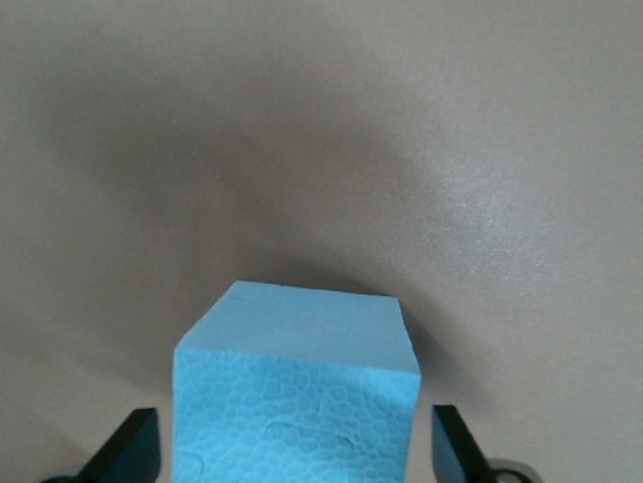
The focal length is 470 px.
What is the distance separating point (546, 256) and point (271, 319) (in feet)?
0.32

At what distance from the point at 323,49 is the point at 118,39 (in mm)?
67

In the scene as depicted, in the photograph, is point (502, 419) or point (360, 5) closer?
point (360, 5)

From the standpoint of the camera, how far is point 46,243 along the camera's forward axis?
0.17 meters

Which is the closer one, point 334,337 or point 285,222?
point 334,337

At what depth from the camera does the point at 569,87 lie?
5.80 inches

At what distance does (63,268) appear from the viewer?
0.17 meters

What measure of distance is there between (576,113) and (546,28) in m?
0.03

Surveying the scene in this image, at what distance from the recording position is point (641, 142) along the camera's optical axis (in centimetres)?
14.9

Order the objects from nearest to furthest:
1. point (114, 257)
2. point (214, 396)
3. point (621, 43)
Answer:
point (214, 396), point (621, 43), point (114, 257)

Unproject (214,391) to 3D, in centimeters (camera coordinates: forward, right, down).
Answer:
(11.0, -2.5, 3.5)

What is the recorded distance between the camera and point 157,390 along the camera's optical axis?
0.581 ft

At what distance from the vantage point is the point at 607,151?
15.0 centimetres

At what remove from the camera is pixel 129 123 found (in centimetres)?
15.8

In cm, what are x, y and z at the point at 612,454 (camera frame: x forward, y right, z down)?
(17.1, 10.8, 7.9)

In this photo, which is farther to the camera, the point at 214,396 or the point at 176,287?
the point at 176,287

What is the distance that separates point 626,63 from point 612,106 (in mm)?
13

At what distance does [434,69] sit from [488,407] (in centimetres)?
12.0

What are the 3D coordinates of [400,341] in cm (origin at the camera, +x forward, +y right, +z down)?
(12.5, 2.1, 2.7)

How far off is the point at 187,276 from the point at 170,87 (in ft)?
0.21

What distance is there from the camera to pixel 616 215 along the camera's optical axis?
0.15m

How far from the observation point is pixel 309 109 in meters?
0.15

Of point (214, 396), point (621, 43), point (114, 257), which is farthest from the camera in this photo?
point (114, 257)
